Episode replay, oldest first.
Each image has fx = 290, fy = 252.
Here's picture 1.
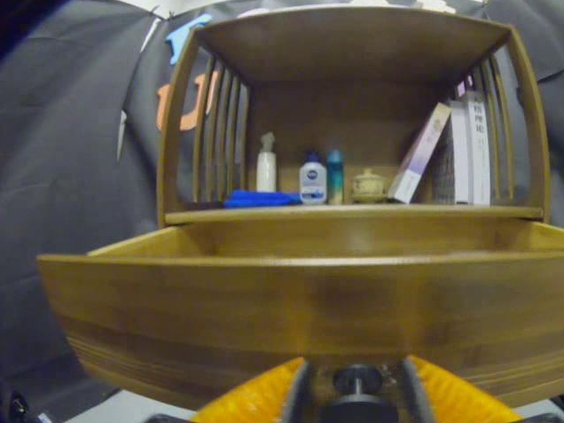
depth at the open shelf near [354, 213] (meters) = 0.337
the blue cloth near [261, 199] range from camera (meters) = 0.590
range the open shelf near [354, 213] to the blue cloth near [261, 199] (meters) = 0.286
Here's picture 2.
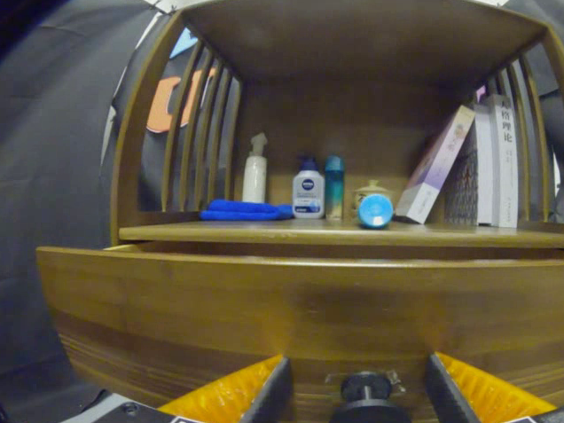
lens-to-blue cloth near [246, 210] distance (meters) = 0.479
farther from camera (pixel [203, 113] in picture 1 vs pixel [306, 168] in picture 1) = pixel [306, 168] in picture 1
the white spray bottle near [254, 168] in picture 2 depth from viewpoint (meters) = 0.593
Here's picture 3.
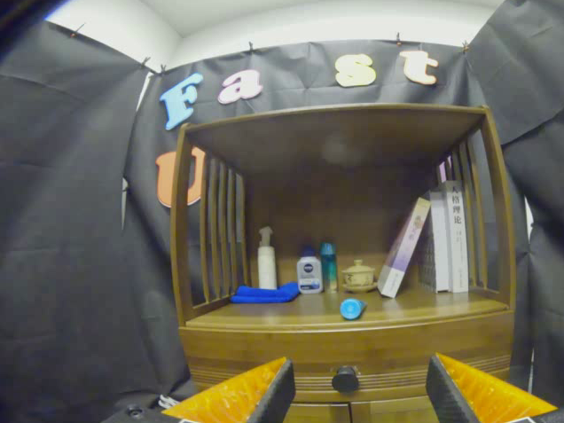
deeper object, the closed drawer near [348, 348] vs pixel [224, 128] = pixel [224, 128]
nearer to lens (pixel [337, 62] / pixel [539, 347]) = pixel [539, 347]
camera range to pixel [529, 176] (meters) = 0.798
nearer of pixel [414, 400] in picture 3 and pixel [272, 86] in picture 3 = pixel [414, 400] in picture 3
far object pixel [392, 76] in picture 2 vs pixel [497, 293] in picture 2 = pixel [392, 76] in picture 2
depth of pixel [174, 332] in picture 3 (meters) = 1.068
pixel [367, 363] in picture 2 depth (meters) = 0.132
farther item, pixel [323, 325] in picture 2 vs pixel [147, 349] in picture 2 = pixel [147, 349] in picture 2
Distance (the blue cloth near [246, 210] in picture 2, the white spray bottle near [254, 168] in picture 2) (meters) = 0.151
